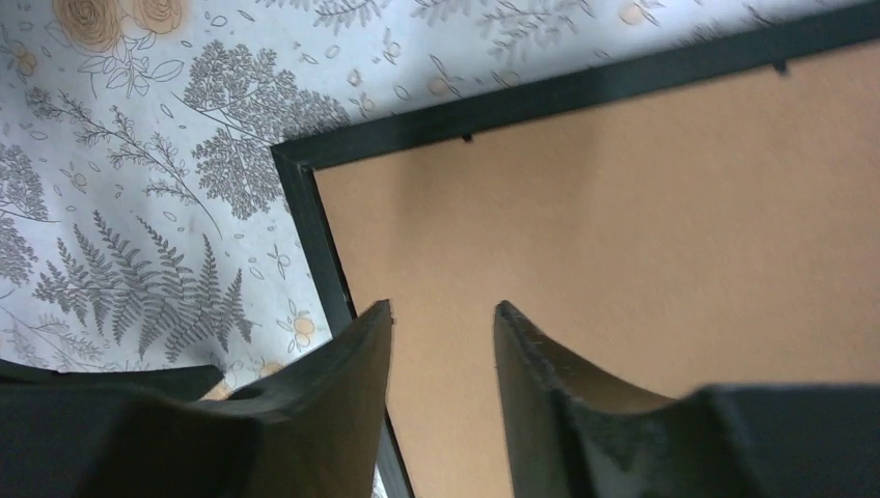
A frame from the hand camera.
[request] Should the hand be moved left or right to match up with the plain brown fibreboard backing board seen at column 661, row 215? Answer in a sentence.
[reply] In the photo, the plain brown fibreboard backing board seen at column 661, row 215 is found to the right of the gripper.
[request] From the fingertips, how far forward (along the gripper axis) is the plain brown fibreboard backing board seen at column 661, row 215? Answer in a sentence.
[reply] Counting only the direction the gripper points, the plain brown fibreboard backing board seen at column 661, row 215 is ahead of the jaw tips by 6.9 cm.
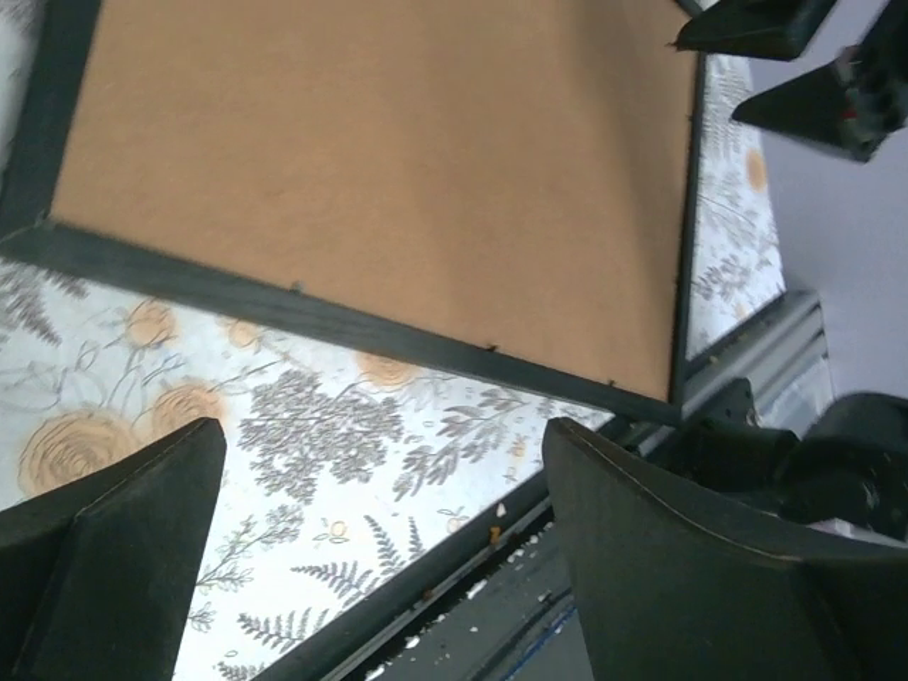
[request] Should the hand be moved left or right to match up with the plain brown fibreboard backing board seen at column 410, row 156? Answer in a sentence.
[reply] In the photo, the plain brown fibreboard backing board seen at column 410, row 156 is found to the right of the gripper.
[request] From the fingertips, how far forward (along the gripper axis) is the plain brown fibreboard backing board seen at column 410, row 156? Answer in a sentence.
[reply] Counting only the direction the gripper points, the plain brown fibreboard backing board seen at column 410, row 156 is ahead of the jaw tips by 18.9 cm.
